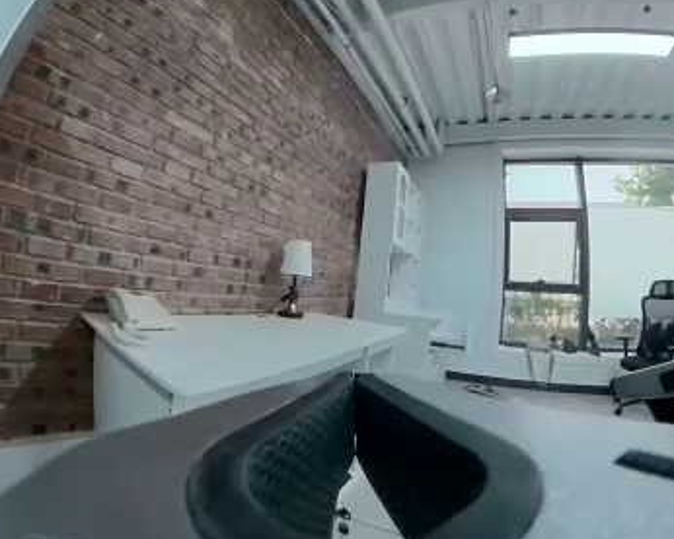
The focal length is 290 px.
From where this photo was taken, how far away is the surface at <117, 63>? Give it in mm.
683 millimetres
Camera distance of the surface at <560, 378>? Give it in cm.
248.9 centimetres
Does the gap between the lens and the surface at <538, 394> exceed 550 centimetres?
no
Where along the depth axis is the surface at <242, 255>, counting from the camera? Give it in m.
1.297 metres
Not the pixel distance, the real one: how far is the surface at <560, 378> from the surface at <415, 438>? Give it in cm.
344.1 centimetres
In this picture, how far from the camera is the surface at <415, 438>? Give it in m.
0.081 metres
